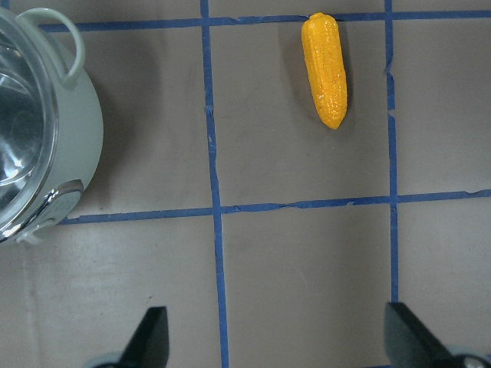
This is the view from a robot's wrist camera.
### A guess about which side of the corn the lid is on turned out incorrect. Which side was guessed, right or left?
Right.

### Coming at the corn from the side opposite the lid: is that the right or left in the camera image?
Right.

